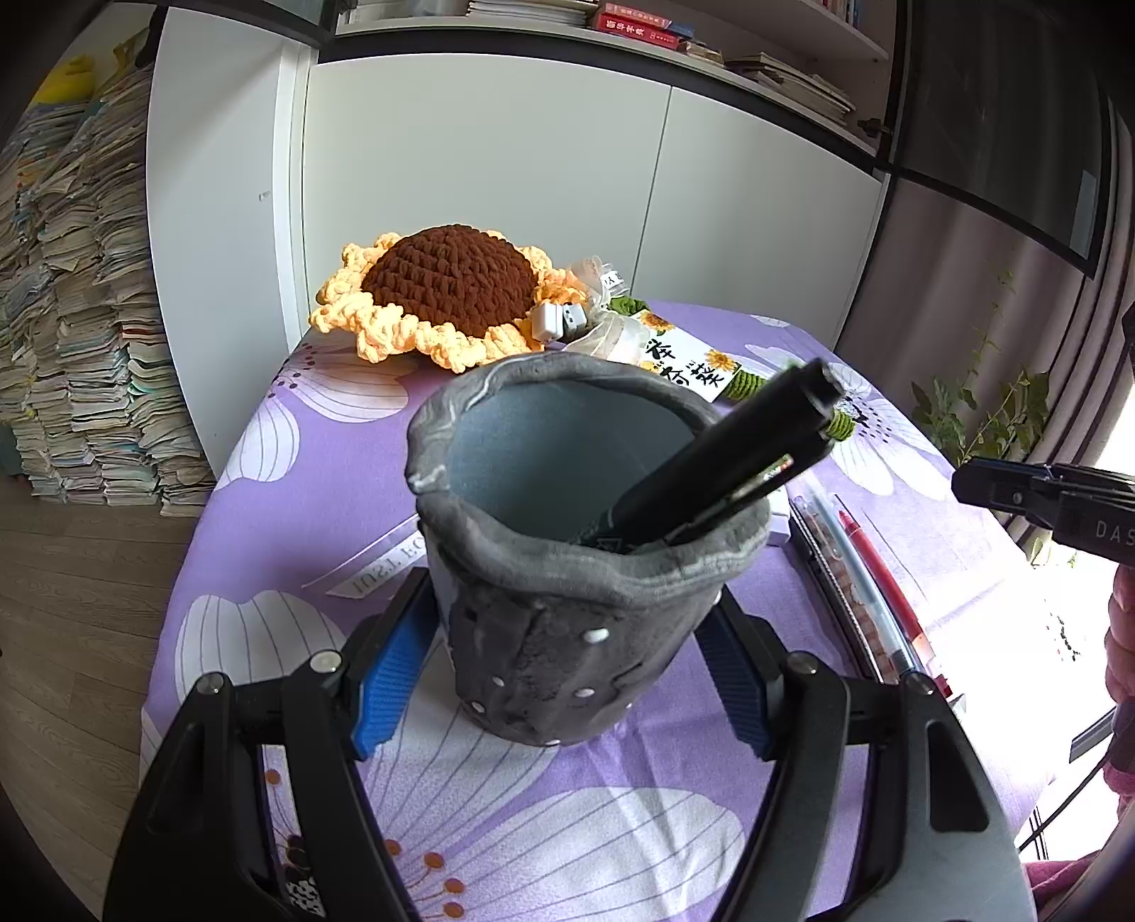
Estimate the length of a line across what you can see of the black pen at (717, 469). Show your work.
Real size: about 1.4 cm
Endpoints: (693, 439), (746, 506)
Size in pixels = sqrt((746 - 693)^2 + (506 - 439)^2) = 85 px
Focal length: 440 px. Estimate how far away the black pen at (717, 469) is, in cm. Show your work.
Distance from the camera = focal length * real size / size in pixels = 440 * 1.4 / 85 = 7.2 cm
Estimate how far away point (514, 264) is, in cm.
29.1
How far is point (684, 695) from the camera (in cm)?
13.9
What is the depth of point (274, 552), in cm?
15.4
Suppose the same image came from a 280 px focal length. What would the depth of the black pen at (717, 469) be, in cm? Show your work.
Distance from the camera = focal length * real size / size in pixels = 280 * 1.4 / 85 = 4.6 cm
